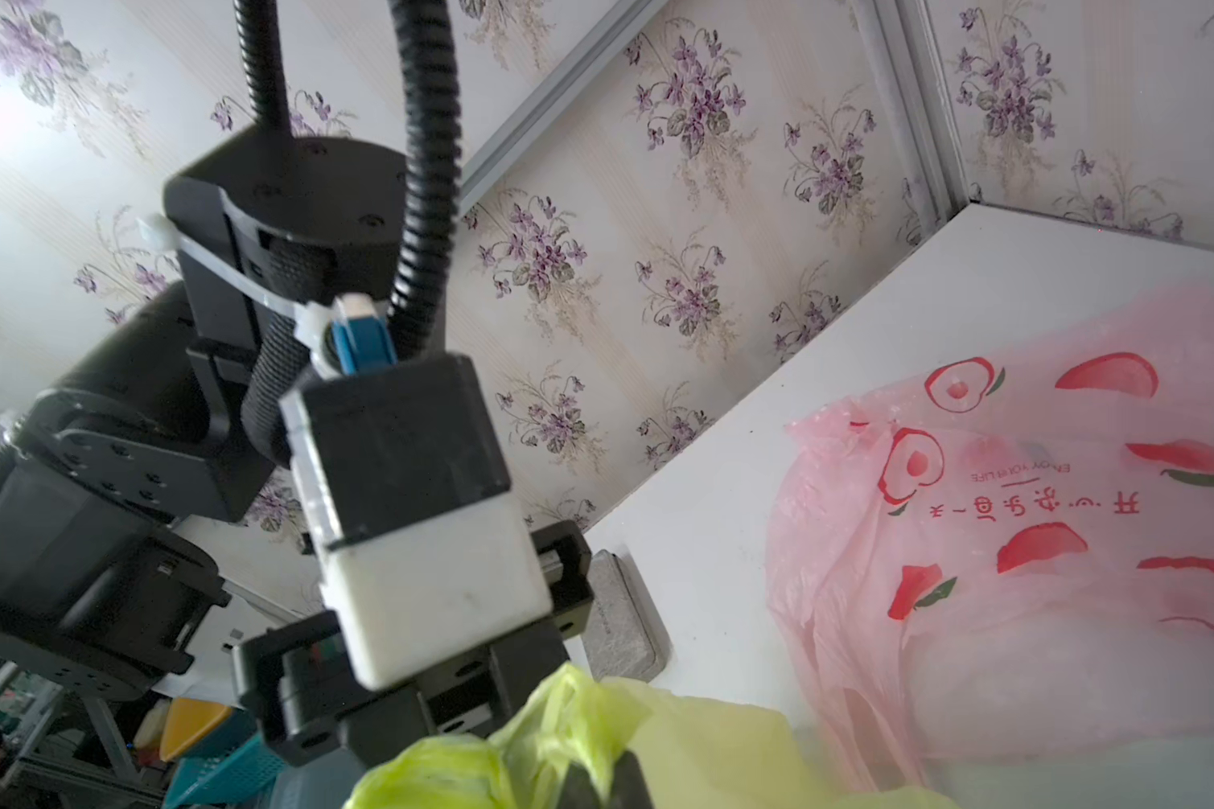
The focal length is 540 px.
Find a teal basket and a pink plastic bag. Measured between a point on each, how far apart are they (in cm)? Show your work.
Teal basket: at (229, 780), depth ≈ 82.8 cm
Pink plastic bag: at (1066, 531), depth ≈ 38.7 cm
Difference in the image plane ≈ 98.4 cm
Depth difference = 82.8 - 38.7 = 44.1 cm
Total distance = √(difference in the image plane² + depth difference²) = √(98.4² + 44.1²) = 107.8 cm
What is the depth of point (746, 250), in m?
0.675
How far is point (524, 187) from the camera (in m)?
0.586
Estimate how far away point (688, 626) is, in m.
0.551
